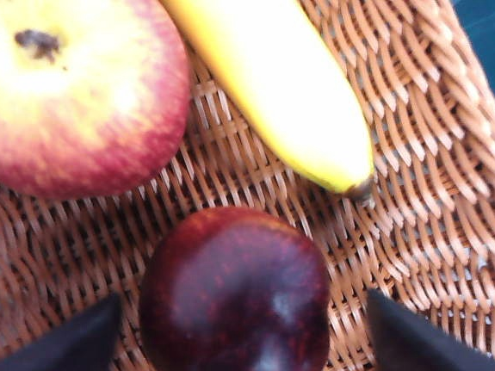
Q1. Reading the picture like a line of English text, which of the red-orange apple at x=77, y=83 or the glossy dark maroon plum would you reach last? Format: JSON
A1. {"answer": "the glossy dark maroon plum"}

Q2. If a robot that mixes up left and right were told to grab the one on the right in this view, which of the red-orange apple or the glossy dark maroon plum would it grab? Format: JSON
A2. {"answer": "the red-orange apple"}

